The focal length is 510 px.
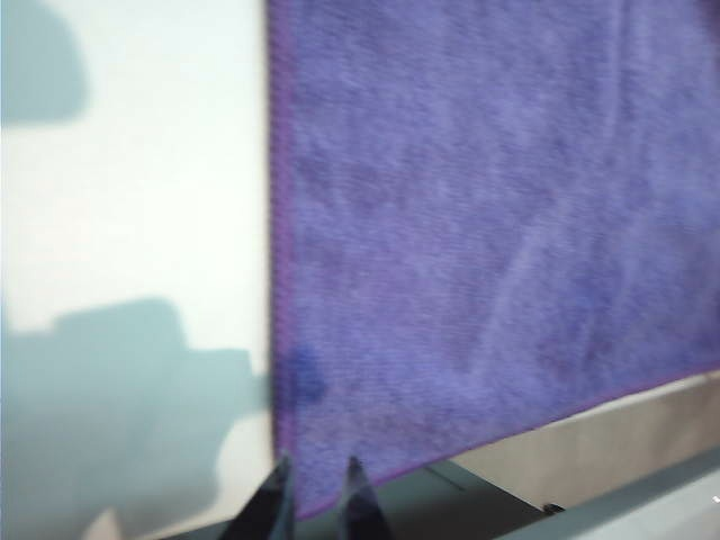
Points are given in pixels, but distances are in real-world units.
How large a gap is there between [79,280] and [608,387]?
0.22m

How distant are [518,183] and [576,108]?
40 millimetres

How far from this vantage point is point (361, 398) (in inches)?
6.35

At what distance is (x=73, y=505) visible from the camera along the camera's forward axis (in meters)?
0.12

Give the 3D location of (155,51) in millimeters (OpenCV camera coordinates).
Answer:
(-47, -49, 114)

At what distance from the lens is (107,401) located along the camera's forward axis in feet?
0.40

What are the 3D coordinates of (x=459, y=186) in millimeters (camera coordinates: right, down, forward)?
(30, -29, 171)

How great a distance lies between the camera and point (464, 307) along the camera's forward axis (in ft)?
0.59

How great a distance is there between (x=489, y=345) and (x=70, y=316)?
0.451 ft

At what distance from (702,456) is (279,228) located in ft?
1.40

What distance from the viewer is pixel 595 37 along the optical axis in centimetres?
19.2

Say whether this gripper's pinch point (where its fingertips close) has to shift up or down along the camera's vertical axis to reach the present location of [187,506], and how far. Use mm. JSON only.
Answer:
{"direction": "down", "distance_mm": 26}

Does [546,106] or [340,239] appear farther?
[546,106]

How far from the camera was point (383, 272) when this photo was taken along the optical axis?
0.16m

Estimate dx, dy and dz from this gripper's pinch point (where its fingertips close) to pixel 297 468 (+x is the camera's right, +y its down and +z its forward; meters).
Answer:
(-0.012, 0.021, 0.058)

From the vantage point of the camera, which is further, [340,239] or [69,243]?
[340,239]

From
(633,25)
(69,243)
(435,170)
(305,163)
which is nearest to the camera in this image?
(69,243)

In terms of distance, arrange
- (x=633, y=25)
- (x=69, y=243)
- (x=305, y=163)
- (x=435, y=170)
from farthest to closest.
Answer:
(x=633, y=25), (x=435, y=170), (x=305, y=163), (x=69, y=243)

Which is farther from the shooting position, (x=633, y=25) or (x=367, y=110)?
(x=633, y=25)

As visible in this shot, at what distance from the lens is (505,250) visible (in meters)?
0.19

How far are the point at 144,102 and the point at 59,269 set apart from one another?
1.62 inches

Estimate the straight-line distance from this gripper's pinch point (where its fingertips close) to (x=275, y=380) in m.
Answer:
0.05

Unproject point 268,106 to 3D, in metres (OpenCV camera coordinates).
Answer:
(-0.026, -0.042, 0.130)

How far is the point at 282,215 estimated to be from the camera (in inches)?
5.39

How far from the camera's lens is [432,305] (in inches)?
6.85

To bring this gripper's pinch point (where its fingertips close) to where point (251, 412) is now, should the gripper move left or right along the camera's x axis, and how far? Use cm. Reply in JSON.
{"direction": "left", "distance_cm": 2.4}
